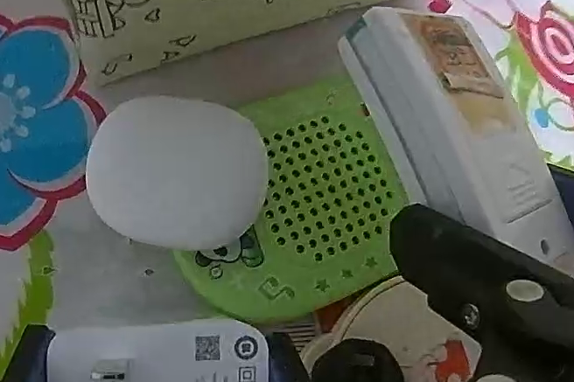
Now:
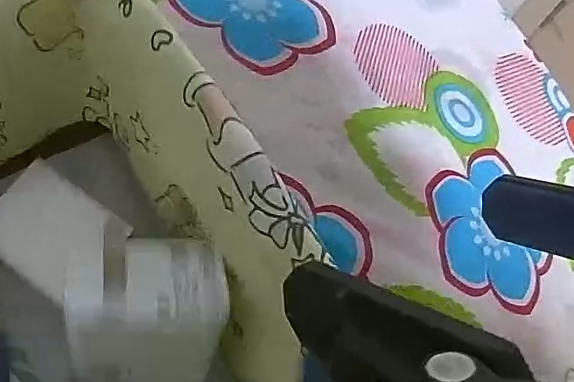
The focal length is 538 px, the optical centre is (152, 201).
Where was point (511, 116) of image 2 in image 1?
out of view
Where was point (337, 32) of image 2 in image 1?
out of view
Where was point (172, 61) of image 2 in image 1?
out of view
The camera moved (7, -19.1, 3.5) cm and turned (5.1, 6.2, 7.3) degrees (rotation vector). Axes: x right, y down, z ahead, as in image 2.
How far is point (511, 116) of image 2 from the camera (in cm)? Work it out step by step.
In image 1: out of view, so can't triangulate
Depth by eye ≈ 25.5 cm
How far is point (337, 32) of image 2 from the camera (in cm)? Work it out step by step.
In image 1: out of view, so can't triangulate
Depth by eye ≈ 26.4 cm
